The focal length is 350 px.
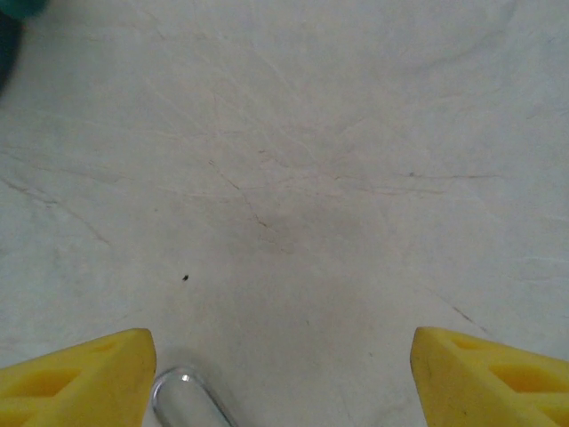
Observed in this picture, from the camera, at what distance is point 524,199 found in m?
0.149

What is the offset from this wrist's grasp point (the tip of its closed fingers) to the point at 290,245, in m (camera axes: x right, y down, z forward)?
(0.004, -0.023, 0.050)

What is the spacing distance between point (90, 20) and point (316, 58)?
9.6 centimetres

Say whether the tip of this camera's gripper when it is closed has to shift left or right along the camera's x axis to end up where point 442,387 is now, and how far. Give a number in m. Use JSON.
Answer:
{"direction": "right", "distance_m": 0.036}

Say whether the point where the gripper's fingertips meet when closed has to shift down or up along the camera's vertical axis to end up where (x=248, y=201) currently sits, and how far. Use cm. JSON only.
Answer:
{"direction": "up", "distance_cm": 4.1}

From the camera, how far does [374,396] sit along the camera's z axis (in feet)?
0.461

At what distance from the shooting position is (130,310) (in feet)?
0.451

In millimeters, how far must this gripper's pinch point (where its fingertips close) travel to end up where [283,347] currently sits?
50

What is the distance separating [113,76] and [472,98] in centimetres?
15.3

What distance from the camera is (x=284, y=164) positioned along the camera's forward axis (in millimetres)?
144

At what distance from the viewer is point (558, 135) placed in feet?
0.498

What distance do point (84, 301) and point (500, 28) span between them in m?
0.211

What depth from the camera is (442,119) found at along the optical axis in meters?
0.149

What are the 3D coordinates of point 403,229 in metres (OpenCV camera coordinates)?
(0.052, 0.006, 0.145)

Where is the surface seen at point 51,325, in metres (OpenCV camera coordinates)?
(-0.090, 0.043, 0.136)

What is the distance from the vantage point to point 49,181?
139 mm

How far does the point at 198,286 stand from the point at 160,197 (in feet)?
0.128

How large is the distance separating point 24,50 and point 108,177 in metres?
0.063

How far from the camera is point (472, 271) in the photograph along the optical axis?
14.6 cm

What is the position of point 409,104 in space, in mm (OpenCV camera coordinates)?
(56, -47, 149)

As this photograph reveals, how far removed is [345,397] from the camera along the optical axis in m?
0.140

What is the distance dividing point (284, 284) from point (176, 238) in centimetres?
4.7
